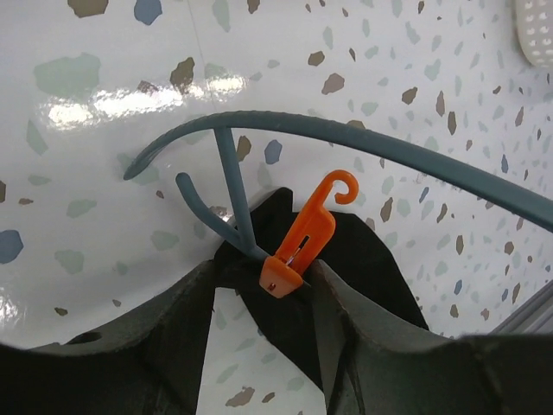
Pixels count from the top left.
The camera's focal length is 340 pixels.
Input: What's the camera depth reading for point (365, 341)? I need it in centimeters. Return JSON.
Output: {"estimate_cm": 6.6}
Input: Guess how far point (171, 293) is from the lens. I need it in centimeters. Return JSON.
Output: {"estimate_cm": 10.6}
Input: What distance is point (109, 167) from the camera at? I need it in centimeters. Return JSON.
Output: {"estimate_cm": 16.9}
